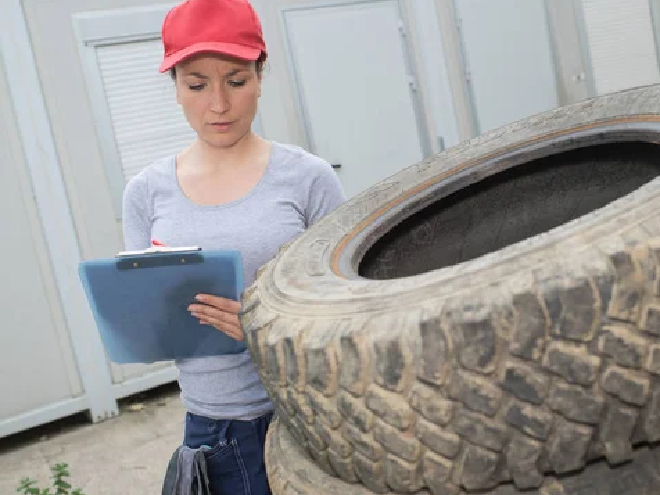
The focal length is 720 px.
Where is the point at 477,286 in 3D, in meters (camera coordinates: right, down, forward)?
(0.16, 0.04, 0.77)

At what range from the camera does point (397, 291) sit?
0.85 meters

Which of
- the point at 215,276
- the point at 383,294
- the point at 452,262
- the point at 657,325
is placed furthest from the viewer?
the point at 452,262

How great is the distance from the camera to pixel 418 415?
0.78 meters

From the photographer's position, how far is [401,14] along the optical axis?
5013 mm

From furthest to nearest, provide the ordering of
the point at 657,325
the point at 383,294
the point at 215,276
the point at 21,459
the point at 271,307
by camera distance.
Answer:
the point at 21,459 → the point at 215,276 → the point at 271,307 → the point at 383,294 → the point at 657,325

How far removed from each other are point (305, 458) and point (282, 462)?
55 millimetres

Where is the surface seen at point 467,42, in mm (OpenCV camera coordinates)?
(1017, -1514, 5290)

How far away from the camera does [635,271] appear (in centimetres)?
71

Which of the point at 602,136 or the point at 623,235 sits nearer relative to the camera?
the point at 623,235

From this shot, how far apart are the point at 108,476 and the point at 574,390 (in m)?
3.04

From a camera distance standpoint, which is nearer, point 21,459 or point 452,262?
point 452,262

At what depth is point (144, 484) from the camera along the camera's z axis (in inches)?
125

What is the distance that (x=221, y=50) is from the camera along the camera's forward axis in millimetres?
1410

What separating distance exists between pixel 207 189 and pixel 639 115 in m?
0.86

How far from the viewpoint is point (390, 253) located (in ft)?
4.60

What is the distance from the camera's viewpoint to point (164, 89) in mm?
4226

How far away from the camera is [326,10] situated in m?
4.73

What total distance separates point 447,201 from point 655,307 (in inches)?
29.4

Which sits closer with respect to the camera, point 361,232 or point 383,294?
point 383,294

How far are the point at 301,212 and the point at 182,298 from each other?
0.37 m

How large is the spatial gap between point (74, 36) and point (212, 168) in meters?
2.92

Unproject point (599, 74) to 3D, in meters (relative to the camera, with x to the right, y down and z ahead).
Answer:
(2.34, -1.51, 6.19)
